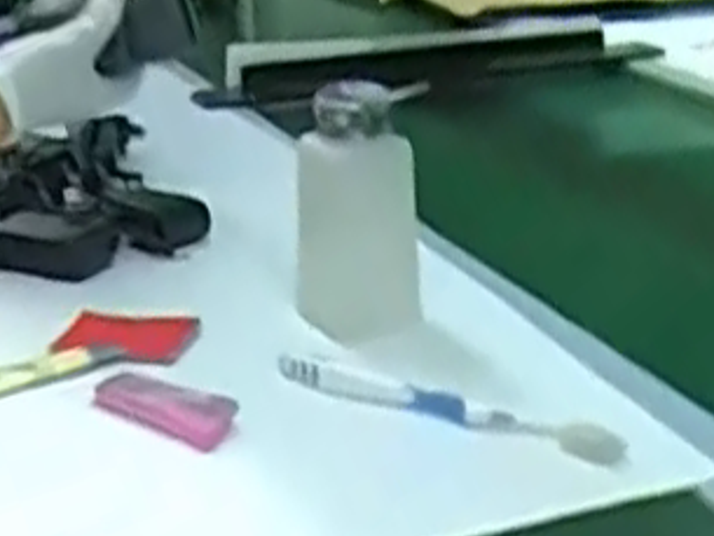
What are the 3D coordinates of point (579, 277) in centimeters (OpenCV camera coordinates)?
(25.7, 1.1, 166.7)

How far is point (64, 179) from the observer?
1.014 meters

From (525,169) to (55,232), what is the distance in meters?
0.694

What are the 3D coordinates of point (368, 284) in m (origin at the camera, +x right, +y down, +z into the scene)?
(0.007, 0.010, 0.854)

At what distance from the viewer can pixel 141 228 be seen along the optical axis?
2.955 feet

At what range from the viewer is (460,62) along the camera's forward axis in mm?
1331

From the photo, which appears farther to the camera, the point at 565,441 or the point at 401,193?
the point at 401,193

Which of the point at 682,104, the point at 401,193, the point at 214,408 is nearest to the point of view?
the point at 214,408

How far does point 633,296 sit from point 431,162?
40.0cm

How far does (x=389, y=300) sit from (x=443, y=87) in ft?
1.623

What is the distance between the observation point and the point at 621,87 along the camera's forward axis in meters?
1.432

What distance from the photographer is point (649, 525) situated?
0.602m

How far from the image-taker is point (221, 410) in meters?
0.668

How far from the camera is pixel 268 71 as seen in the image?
4.412 feet

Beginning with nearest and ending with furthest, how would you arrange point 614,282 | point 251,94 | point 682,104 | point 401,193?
point 401,193, point 251,94, point 682,104, point 614,282

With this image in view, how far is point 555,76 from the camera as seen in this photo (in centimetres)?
140.6

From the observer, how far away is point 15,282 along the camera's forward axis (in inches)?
34.87

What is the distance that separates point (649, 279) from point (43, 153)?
2.897 ft

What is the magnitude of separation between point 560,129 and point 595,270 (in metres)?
0.270

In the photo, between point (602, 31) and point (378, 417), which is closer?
point (378, 417)

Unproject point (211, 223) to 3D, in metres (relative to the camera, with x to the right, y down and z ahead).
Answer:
(-0.097, -0.030, 0.962)

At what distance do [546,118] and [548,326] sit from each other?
2.044ft
